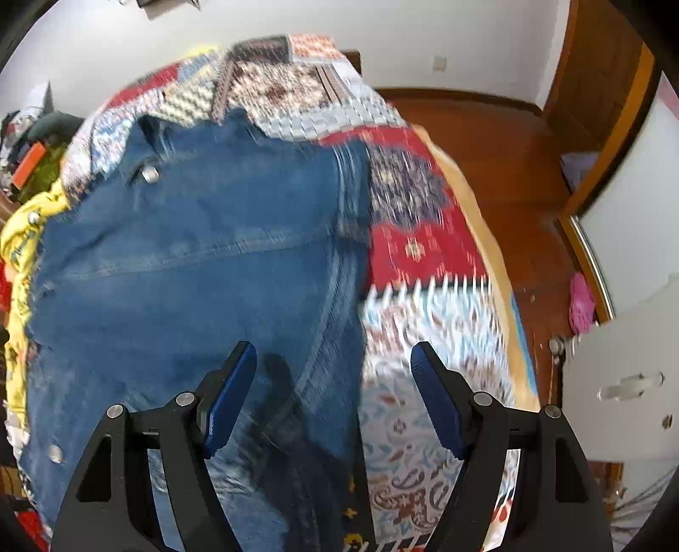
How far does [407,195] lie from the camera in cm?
20.4

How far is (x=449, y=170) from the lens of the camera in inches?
9.47

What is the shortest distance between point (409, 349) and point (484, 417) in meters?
0.086

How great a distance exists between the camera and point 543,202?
2.775ft

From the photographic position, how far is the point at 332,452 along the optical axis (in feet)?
0.371

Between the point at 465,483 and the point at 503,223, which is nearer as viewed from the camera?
the point at 465,483

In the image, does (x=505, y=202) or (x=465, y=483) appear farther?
(x=505, y=202)

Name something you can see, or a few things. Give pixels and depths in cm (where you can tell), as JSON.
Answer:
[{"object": "patchwork quilt", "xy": [424, 254], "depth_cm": 17.7}, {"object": "wooden floor", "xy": [500, 140], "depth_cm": 104.1}, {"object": "white cabinet", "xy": [624, 365]}]

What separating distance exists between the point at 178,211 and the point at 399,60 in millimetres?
1492

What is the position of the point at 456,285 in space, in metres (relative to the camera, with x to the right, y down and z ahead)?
(0.088, 0.003, 0.169)

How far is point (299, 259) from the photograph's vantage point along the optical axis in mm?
164

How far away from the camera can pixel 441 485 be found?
0.347ft

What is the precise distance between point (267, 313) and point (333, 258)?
52mm

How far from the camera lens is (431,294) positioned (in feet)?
0.534

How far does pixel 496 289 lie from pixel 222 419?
0.208 m

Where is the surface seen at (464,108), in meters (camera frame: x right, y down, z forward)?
(0.801, -1.037, 1.172)

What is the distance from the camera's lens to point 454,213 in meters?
0.203
